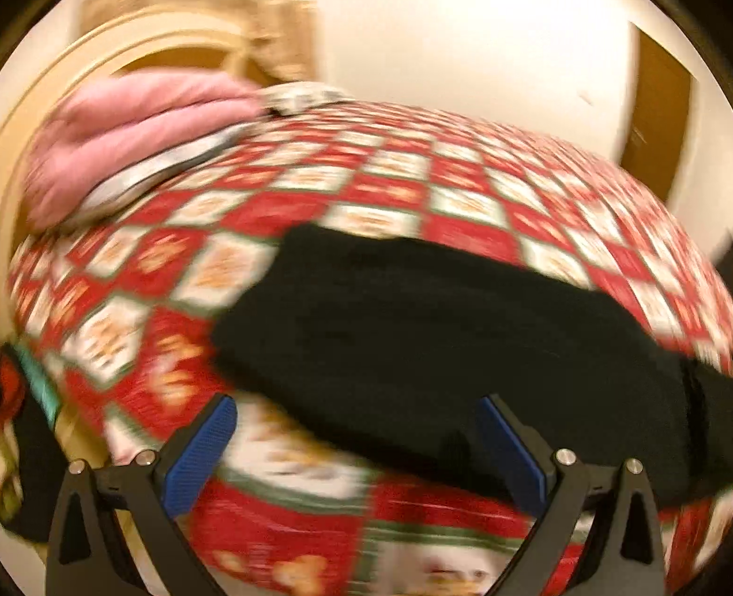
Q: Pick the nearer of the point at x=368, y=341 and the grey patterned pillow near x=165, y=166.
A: The point at x=368, y=341.
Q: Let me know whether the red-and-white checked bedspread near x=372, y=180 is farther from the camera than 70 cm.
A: No.
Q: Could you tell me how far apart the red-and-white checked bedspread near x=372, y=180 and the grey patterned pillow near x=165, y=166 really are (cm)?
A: Approx. 34.1 cm.
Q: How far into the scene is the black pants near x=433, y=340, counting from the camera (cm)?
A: Approx. 15.7 cm.
